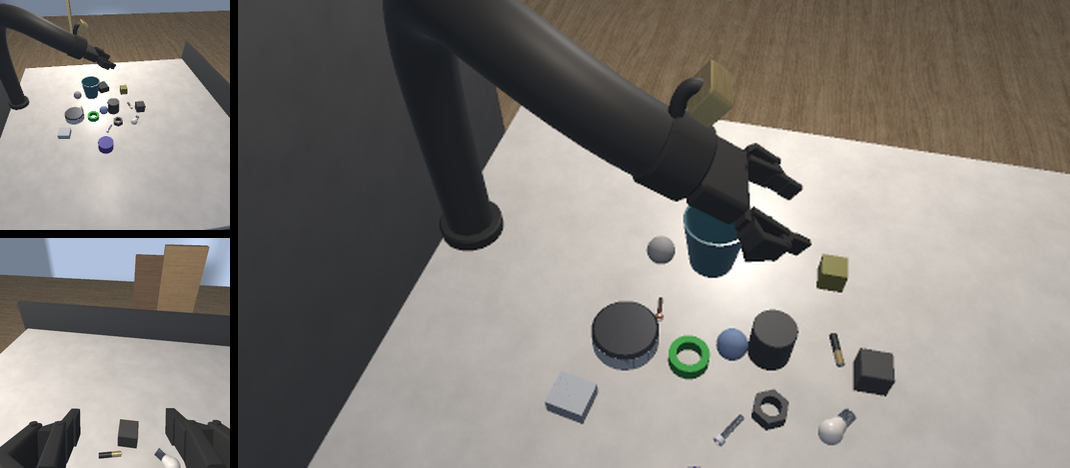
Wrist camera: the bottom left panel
Input: In the camera on the hand, the bulb located at (167, 460) is how much up or down from the gripper center line? [cm] Number only. Use signs: + is down.
Output: 16.0
Input: how far in front of the tool tip is the bulb located at (167, 460), along the approach
[cm] Number only.
Output: 19.1
Input: how far do the fingers have to go forward to get to the battery located at (109, 454)
[cm] Number only.
Output: 21.4
Input: does the tool need to go right to center on the battery located at (109, 454)
Output: no
